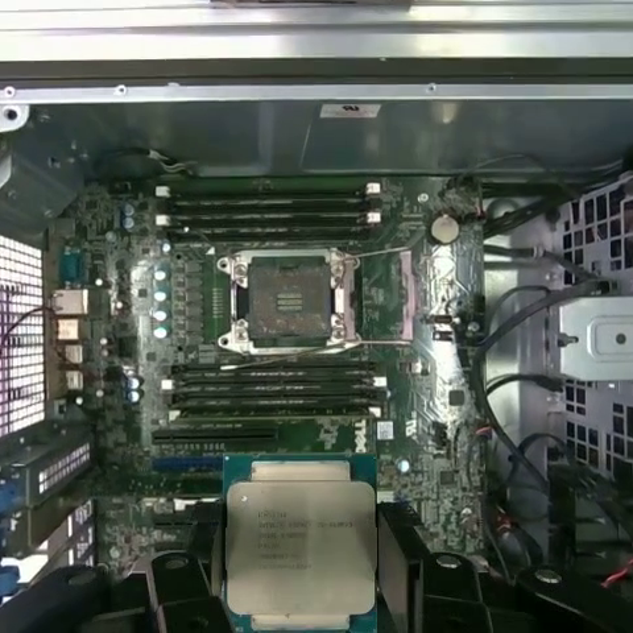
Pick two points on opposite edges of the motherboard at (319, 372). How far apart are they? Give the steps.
True size ≈ 29.5 cm
Endpoints: (53, 378), (466, 369)
Apparent size = √((466 - 53)² + (378 - 369)²) = 413 px
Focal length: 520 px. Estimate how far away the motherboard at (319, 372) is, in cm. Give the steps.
Distance = focal length · true size / apparent size = 520 · 29.5 / 413 = 37.1 cm
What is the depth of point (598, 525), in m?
0.307
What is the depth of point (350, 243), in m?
0.382
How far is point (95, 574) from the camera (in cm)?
10.1
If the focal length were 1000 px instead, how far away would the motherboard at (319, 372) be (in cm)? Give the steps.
Distance = focal length · true size / apparent size = 1000 · 29.5 / 413 = 71.4 cm
